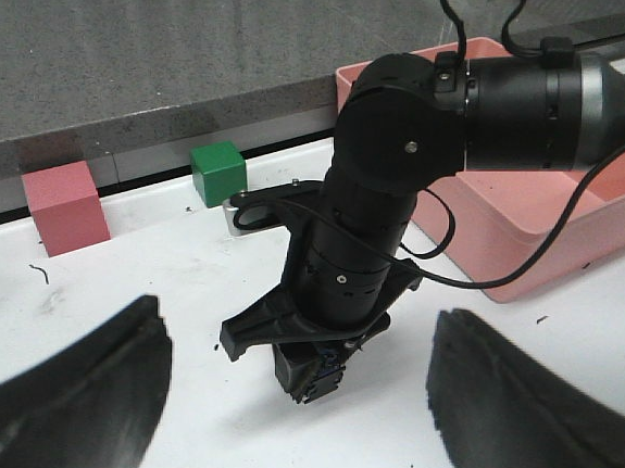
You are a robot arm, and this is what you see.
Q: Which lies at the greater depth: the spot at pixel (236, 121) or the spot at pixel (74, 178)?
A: The spot at pixel (236, 121)
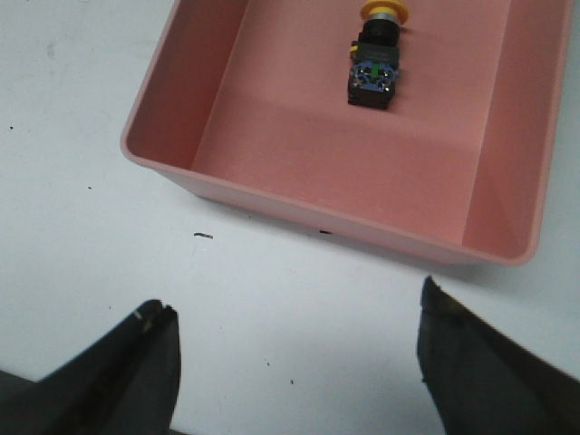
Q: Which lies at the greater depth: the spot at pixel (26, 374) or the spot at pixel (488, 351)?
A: The spot at pixel (26, 374)
